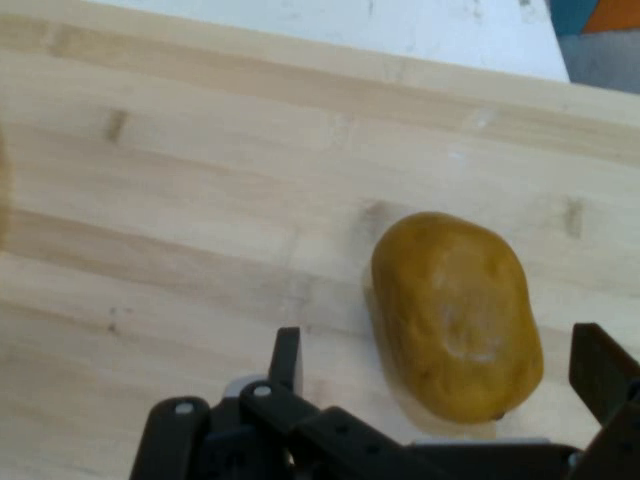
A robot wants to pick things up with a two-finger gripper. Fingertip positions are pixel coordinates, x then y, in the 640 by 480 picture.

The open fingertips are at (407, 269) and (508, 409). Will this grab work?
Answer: No

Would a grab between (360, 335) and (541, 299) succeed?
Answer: Yes

